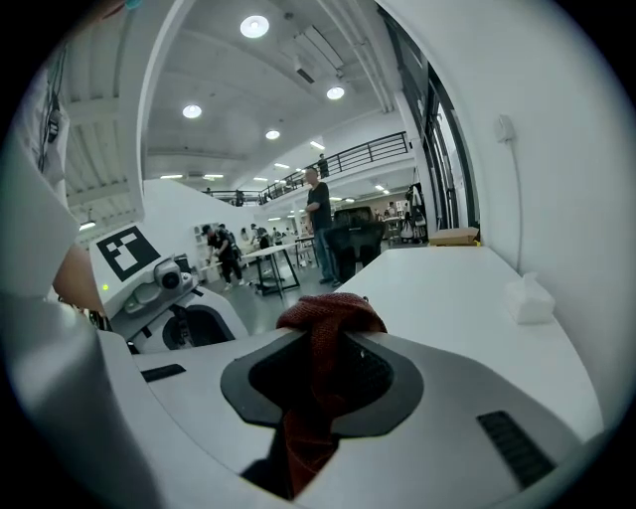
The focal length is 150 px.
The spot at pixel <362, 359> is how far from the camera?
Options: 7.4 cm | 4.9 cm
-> 7.4 cm
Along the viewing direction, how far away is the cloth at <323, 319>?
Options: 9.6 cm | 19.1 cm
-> 9.6 cm
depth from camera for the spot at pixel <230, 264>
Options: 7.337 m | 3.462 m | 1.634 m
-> 3.462 m
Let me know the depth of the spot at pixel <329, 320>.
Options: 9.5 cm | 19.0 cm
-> 9.5 cm
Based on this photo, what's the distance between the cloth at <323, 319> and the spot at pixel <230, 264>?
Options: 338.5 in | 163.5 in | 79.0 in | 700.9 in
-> 163.5 in
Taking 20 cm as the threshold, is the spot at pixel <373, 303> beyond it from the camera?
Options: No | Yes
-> Yes
